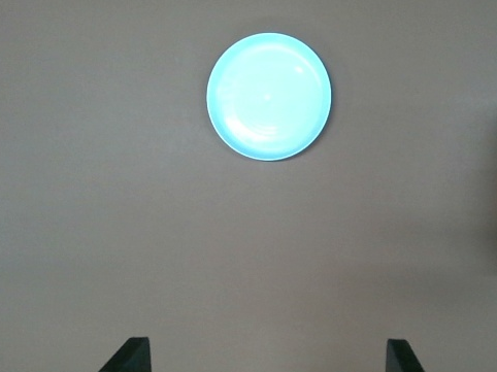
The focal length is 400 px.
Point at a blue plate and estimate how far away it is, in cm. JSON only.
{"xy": [267, 87], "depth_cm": 59.9}
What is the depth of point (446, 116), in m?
0.59
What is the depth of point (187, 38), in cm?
60.6
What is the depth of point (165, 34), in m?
0.61
